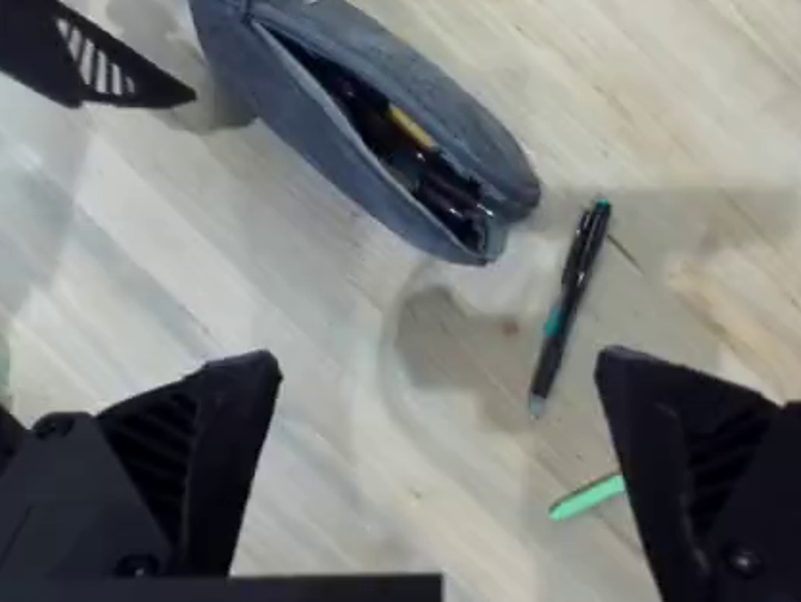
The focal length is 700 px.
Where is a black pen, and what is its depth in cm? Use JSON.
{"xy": [591, 227], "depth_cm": 42.8}
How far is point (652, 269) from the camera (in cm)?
43.6
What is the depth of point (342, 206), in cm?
45.5
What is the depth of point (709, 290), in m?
0.433
